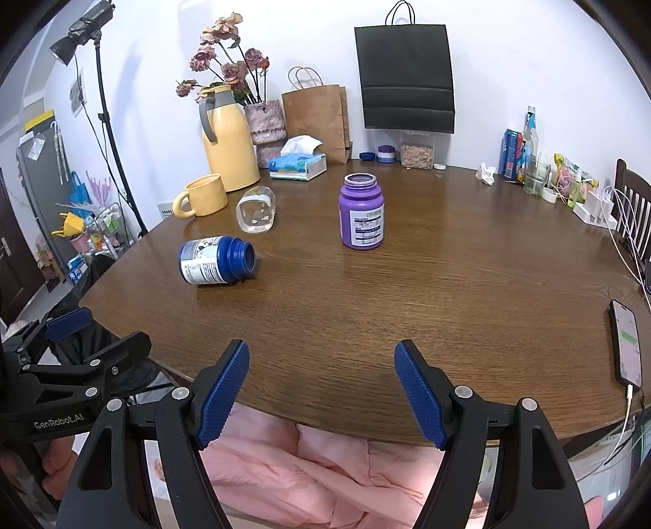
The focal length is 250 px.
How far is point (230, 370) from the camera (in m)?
0.088
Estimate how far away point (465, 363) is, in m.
0.197
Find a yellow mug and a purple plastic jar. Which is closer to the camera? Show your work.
Yellow mug: pixel (206, 193), depth ≈ 50.7 cm
Purple plastic jar: pixel (360, 199), depth ≈ 30.7 cm
Depths: 30.7 < 50.7
Closer to the camera: purple plastic jar
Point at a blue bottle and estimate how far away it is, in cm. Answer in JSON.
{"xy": [213, 259], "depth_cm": 28.6}
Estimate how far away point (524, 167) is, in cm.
52.4
